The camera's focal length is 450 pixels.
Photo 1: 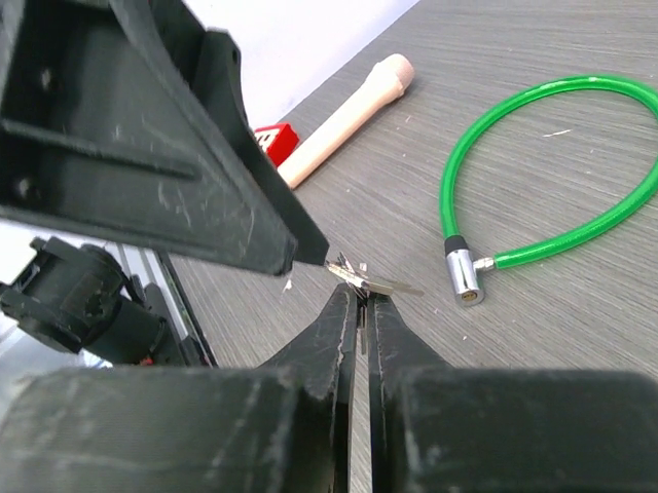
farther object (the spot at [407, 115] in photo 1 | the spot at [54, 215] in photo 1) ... The spot at [407, 115] in photo 1
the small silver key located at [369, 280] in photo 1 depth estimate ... 13.4 cm
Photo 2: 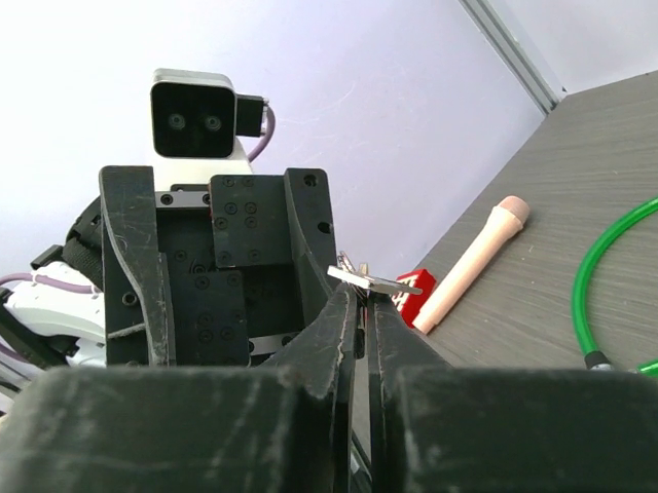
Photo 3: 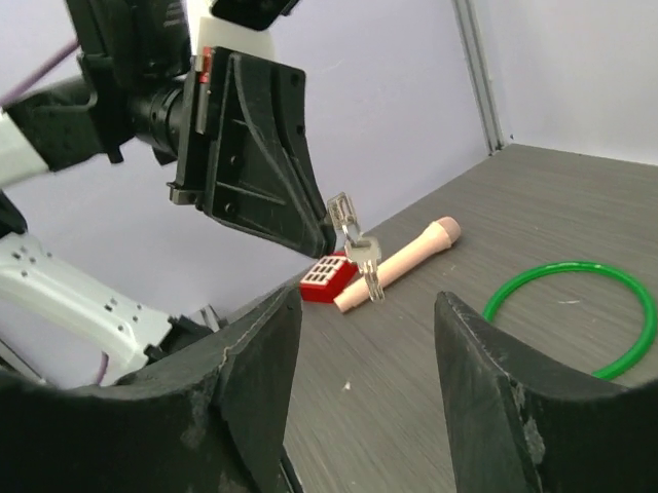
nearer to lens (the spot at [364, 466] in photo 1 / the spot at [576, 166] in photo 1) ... The spot at [364, 466] in photo 1
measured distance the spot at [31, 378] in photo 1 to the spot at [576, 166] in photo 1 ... 67.8 cm
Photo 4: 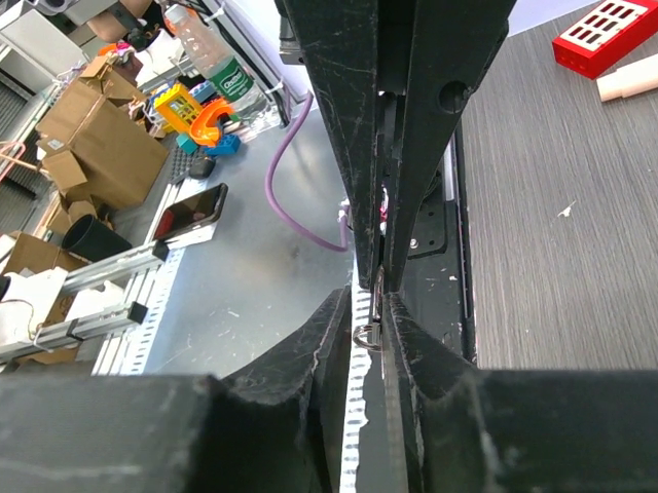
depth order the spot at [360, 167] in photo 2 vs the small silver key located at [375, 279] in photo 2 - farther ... The spot at [360, 167] in photo 2
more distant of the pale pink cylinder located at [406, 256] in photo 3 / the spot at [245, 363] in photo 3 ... The pale pink cylinder located at [406, 256] in photo 3
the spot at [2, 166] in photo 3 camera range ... 38.0 cm
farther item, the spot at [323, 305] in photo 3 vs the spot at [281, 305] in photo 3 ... The spot at [323, 305] in photo 3
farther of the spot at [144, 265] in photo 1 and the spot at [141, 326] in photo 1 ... The spot at [144, 265] in photo 1
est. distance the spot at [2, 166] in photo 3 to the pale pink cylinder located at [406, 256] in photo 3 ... 49.5 cm
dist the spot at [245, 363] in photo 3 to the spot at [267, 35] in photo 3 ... 25.3 cm
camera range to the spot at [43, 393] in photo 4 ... 3.6 cm
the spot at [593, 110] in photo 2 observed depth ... 69.3 cm
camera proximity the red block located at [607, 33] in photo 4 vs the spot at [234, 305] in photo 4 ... The red block located at [607, 33] in photo 4
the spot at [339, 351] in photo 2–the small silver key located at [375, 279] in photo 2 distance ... 4.3 cm
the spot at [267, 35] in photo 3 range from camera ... 28.6 cm
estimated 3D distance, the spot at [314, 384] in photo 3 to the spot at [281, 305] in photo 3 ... 48.4 cm
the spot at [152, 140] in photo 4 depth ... 315.6 cm
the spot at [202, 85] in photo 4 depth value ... 98.2 cm
